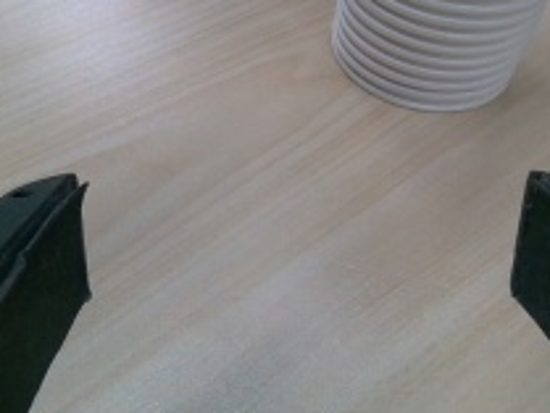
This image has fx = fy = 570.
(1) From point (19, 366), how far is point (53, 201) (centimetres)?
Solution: ~2.6 cm
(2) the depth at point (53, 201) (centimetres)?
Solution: ~8.8 cm
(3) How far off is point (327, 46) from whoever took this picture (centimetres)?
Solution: ~23.4 cm
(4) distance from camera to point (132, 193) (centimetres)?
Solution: ~18.4 cm
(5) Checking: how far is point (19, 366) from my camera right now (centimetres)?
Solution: ~7.4 cm
